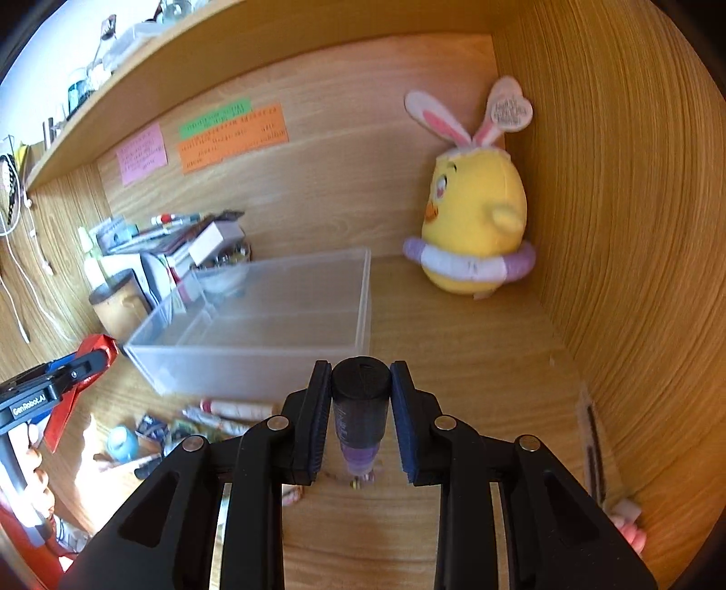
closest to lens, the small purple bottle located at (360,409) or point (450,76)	The small purple bottle located at (360,409)
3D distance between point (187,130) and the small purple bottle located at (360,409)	0.503 metres
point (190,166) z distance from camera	0.386 metres
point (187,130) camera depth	0.345 metres
